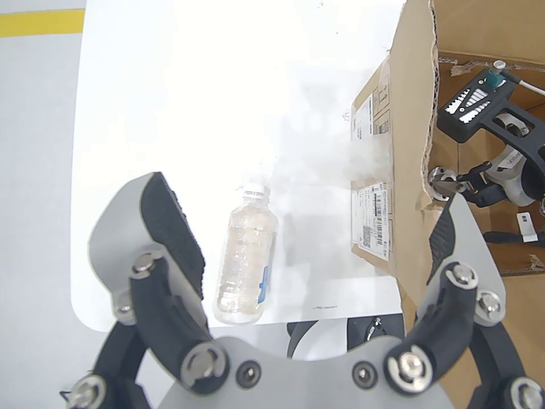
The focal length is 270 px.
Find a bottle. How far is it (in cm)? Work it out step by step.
Position in the image: (244, 276)
Opposite edges: (237, 323), (258, 183)
Apparent span = √((258 − 237)² + (323 − 183)²) = 142 px
Physical span ≈ 18.7 cm
Depth = focal length × physical span / apparent span = 270 × 18.7 / 142 = 35.6 cm
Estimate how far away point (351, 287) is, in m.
0.419
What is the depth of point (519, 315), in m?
0.258
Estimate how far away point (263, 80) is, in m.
0.428
